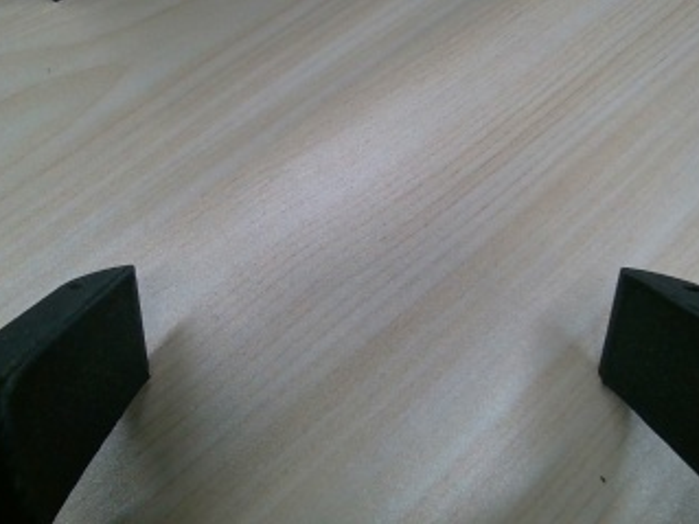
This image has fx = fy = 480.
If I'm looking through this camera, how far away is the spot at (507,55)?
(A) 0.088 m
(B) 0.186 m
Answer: (B)
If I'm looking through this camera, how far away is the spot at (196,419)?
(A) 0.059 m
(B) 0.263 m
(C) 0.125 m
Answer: (C)
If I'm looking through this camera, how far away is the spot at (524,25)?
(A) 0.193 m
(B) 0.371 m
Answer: (A)
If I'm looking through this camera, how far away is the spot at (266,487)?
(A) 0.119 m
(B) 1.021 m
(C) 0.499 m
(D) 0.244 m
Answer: (A)
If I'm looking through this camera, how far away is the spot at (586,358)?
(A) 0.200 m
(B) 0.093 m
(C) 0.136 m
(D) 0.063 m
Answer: (C)
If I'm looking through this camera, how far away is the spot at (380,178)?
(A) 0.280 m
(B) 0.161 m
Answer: (B)
